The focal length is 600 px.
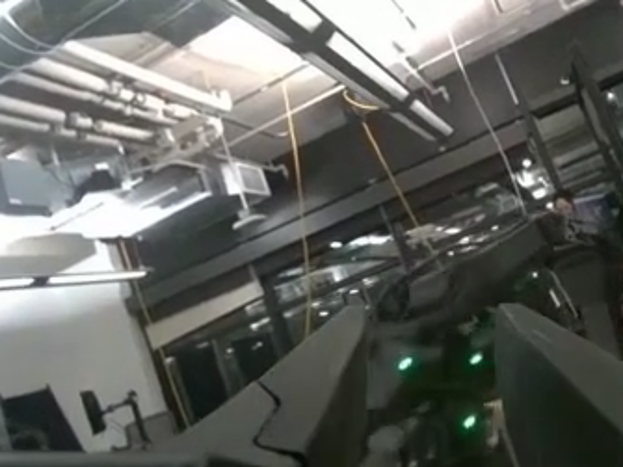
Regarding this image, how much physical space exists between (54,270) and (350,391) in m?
5.293

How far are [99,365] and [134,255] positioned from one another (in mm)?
1105

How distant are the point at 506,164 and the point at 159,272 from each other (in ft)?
10.602

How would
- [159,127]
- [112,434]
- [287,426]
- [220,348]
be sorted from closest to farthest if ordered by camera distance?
[287,426] → [159,127] → [112,434] → [220,348]

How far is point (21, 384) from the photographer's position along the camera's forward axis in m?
4.490

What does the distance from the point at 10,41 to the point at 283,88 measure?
2267 mm

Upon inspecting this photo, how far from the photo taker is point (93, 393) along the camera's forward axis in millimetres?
4830

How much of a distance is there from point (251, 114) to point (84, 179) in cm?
127.3

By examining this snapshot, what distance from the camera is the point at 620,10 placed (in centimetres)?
432.6

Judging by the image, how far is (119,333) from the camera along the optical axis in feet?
17.332

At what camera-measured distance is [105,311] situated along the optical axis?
17.333ft

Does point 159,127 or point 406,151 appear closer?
point 159,127

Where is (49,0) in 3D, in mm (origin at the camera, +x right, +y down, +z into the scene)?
(-908, -813, 2204)

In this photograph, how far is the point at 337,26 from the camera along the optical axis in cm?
241.7

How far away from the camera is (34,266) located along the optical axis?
190.50 inches

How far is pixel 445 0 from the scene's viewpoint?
3.821 metres

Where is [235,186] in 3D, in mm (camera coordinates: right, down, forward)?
(-607, -381, 5044)

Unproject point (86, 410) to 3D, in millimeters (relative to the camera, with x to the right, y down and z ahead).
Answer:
(-1653, 1314, 4702)

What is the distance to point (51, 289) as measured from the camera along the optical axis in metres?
5.030

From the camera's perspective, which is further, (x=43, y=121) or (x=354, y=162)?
(x=354, y=162)

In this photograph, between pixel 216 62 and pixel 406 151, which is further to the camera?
pixel 406 151

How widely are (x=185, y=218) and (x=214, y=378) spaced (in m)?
1.447

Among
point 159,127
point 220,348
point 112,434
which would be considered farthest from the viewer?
point 220,348
